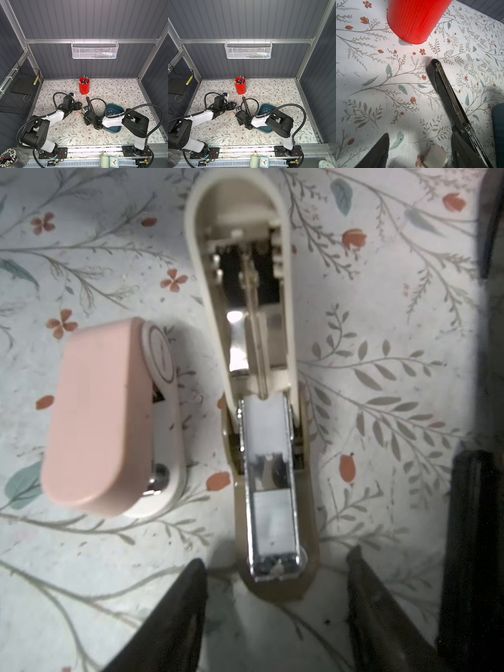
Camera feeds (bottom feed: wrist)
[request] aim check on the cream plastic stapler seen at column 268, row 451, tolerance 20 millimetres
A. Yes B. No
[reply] B
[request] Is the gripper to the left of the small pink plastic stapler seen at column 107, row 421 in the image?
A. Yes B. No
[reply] B
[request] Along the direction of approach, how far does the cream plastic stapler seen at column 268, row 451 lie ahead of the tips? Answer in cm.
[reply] 1.4 centimetres
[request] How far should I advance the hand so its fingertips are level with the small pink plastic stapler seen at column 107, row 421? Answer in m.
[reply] 0.010 metres
